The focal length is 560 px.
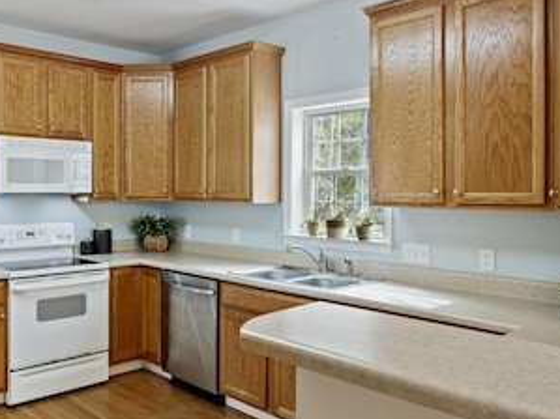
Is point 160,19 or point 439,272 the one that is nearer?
point 439,272

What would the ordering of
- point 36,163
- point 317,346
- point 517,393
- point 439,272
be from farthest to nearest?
point 36,163, point 439,272, point 317,346, point 517,393

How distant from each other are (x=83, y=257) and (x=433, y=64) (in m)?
2.92

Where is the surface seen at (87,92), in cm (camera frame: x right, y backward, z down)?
(-152, -422, -92)

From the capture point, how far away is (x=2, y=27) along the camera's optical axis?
3.98 meters

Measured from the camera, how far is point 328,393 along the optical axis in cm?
125

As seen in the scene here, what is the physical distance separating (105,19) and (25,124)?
97 centimetres

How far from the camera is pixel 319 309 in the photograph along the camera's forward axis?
1289 millimetres

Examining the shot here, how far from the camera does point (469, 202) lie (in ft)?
9.37

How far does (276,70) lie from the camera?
161 inches

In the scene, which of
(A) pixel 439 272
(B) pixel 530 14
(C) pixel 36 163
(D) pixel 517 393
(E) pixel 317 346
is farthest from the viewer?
(C) pixel 36 163

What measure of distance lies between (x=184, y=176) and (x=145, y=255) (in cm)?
73

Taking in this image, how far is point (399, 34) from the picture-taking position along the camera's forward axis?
308cm

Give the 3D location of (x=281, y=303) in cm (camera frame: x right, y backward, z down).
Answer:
(-1, -326, 54)

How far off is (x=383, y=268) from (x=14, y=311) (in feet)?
7.68

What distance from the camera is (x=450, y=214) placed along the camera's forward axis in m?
3.27

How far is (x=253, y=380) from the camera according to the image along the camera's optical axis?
3438 millimetres

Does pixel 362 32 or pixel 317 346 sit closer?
pixel 317 346

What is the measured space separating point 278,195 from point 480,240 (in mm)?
1430

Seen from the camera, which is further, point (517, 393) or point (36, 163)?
point (36, 163)

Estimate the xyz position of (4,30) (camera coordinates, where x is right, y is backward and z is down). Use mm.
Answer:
(-2096, -3990, -1361)

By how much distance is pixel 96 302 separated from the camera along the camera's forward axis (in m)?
3.87

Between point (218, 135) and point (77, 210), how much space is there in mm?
1380
